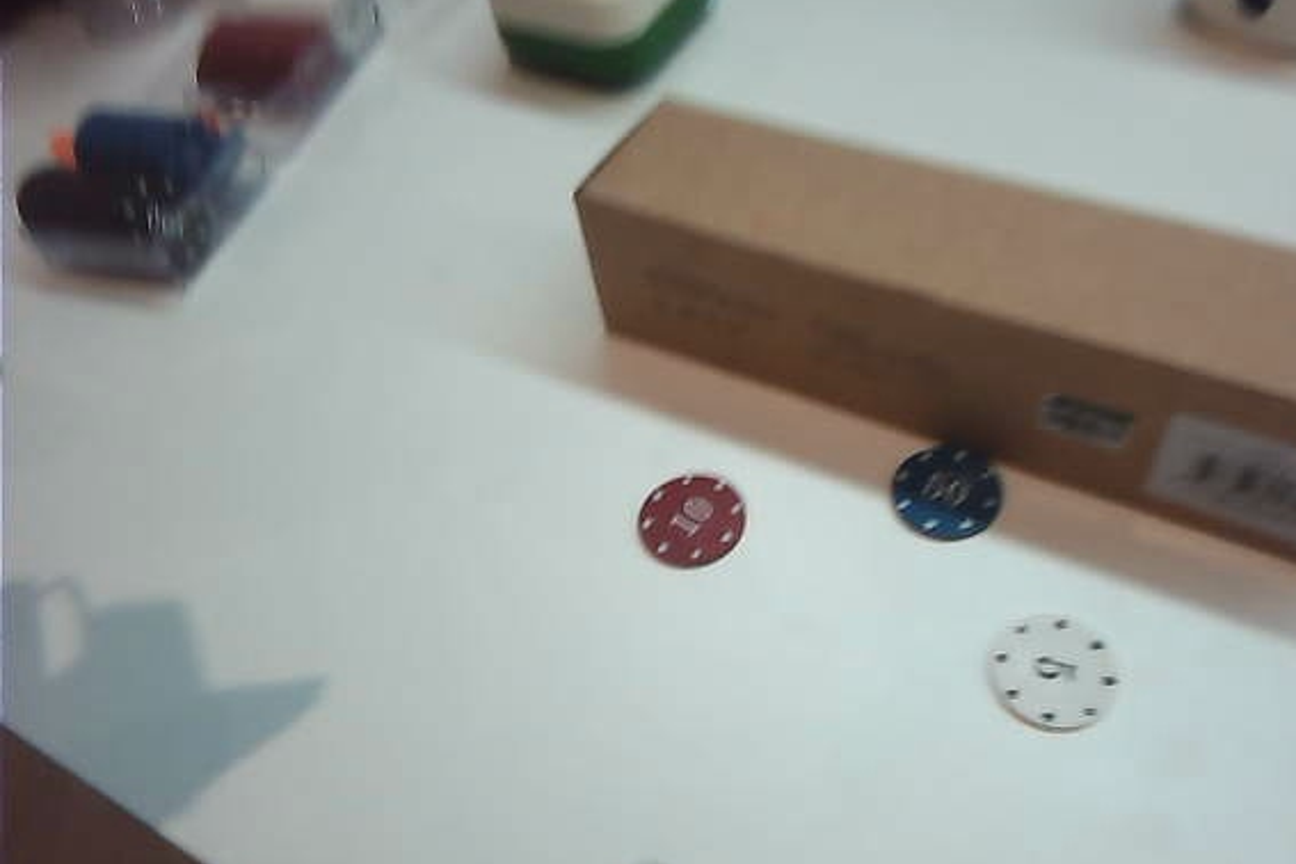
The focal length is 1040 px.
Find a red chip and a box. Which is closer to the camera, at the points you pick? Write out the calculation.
Red chip: pixel (693, 517), depth ≈ 36.7 cm
Box: pixel (1262, 394), depth ≈ 29.6 cm
Depths: 29.6 < 36.7
Closer to the camera: box
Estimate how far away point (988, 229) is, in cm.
34.4
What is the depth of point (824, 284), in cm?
34.6
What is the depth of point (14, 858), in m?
0.32
